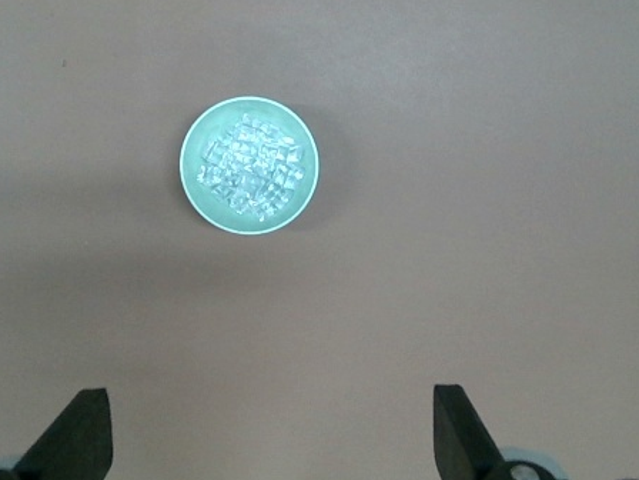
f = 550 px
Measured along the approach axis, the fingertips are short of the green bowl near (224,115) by 40.3 cm.
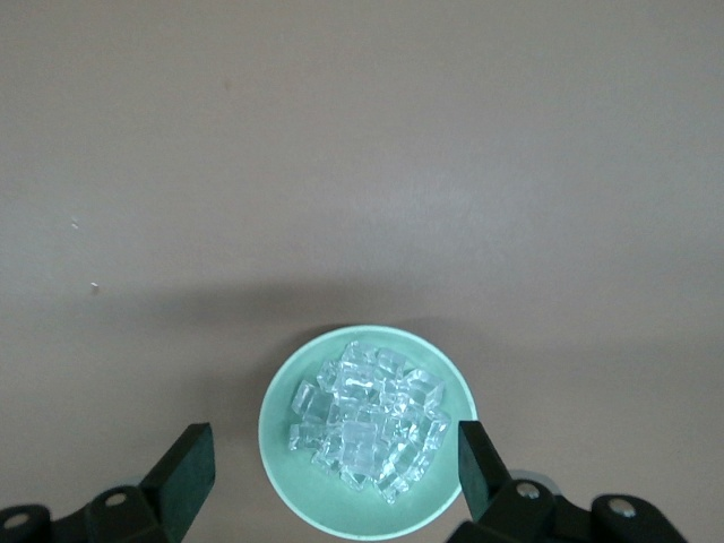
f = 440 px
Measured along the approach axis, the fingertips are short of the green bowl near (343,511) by 11.1 cm.
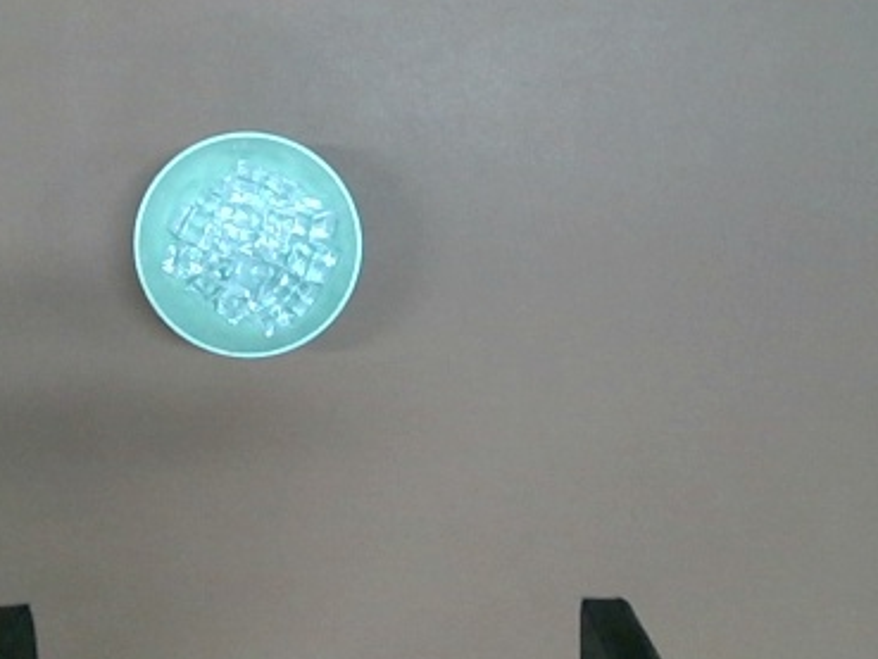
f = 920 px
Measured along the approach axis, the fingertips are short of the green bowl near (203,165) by 41.4 cm.
